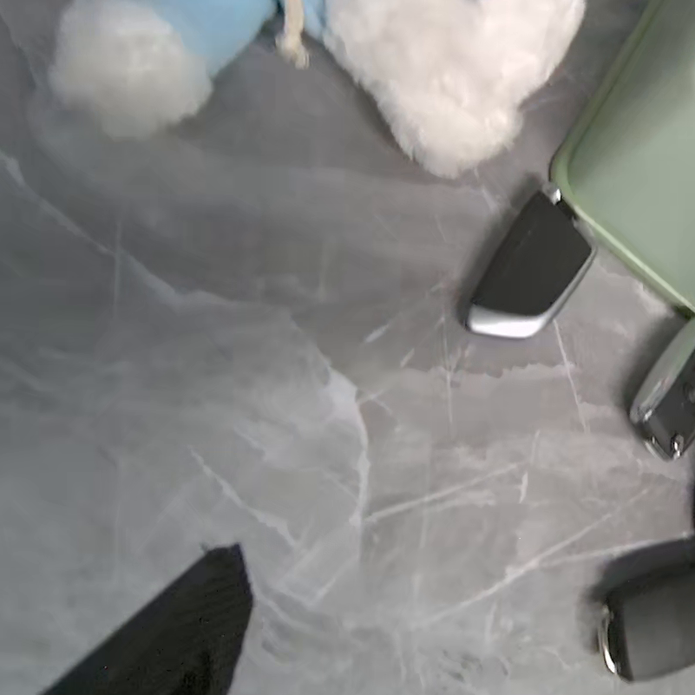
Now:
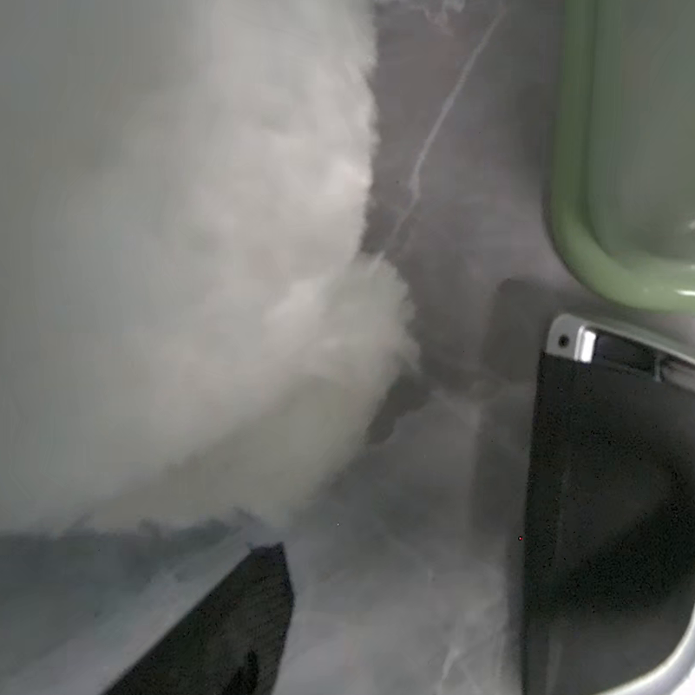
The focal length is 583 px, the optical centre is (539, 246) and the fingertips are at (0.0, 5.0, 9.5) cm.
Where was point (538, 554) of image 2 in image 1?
[503, 256]
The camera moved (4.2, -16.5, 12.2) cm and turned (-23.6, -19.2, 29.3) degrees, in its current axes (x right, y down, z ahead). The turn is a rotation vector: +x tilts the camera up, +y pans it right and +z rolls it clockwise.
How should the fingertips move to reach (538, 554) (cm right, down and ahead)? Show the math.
Same point in image 1: (503, 256)
Lens distortion: small
Without the rotation = (503, 256) rotated by (23.6, 19.2, -29.3) degrees = (645, -27)
Parallax in y = -27 − 554 = -581 px
Pixels from centre = -27 − 246 = -273 px
Depth = (focal length × move down − pixels from centre × move ahead) ÷ parallax = (583 × (-16.5) − (-273) × 12.2) ÷ (-581) = (-9619.5 − (-3330.6)) ÷ (-581) = -6288.9 ÷ (-581) = 10.8 cm
Right of the camera ≈ 0.0 cm
Down from the camera ≈ 5.4 cm
Offset = (right, down, depth) − fingertips = (0.0, 5.4, 10.8) − (0.0, 5.0, 9.5) = (0.0, 0.4, 1.3) cm
Between the fingers? maybe
